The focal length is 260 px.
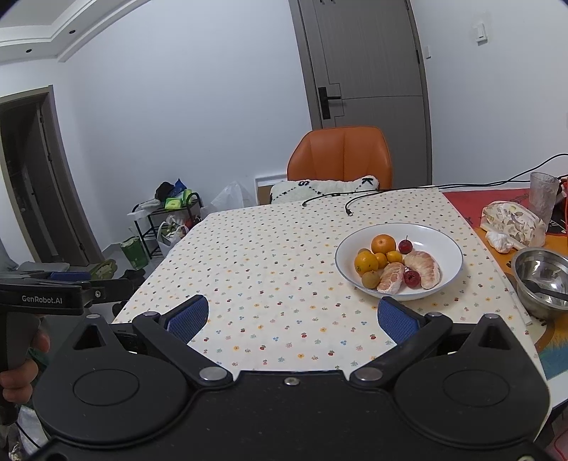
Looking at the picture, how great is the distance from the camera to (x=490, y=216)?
1.429ft

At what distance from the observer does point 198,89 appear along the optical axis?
1.728 m

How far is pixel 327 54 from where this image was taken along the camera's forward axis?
5.022 ft

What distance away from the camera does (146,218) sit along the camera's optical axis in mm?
2174

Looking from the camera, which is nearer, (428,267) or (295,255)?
(428,267)

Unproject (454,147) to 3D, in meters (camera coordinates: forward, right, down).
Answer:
(1.342, 0.997, -0.536)

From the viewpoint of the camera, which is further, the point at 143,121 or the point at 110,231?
the point at 110,231

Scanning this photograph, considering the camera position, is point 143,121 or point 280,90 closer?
point 280,90

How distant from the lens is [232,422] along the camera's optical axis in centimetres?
4.1

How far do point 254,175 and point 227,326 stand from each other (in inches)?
69.22

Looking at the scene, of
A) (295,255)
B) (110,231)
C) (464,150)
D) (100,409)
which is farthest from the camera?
(110,231)

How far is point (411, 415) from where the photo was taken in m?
0.040

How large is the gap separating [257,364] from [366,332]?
0.144 metres

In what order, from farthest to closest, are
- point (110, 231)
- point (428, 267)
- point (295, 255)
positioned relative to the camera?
point (110, 231)
point (295, 255)
point (428, 267)

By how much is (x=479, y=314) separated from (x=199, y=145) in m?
2.094

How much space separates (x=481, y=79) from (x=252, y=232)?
4.097 feet

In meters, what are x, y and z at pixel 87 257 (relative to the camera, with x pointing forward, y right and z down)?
(2.387, -2.363, 0.265)

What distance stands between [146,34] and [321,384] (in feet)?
8.409

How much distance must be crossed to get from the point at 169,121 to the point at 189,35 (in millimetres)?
739

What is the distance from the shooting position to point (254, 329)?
1.165ft

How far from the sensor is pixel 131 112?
1.830 metres

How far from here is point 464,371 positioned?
0.163 feet

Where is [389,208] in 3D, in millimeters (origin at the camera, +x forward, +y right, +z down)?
(625, 240, -66)
